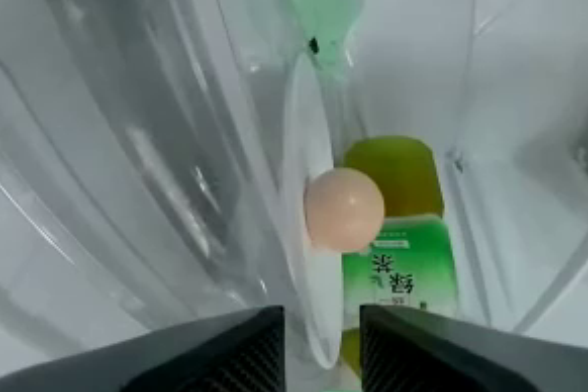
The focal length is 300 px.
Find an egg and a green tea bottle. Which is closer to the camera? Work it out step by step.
Egg: pixel (340, 209), depth ≈ 13.9 cm
Green tea bottle: pixel (399, 251), depth ≈ 23.5 cm
Depths: 13.9 < 23.5
Closer to the camera: egg
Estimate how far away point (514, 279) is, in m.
0.30
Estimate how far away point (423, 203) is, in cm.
28.2
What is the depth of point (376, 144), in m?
0.35
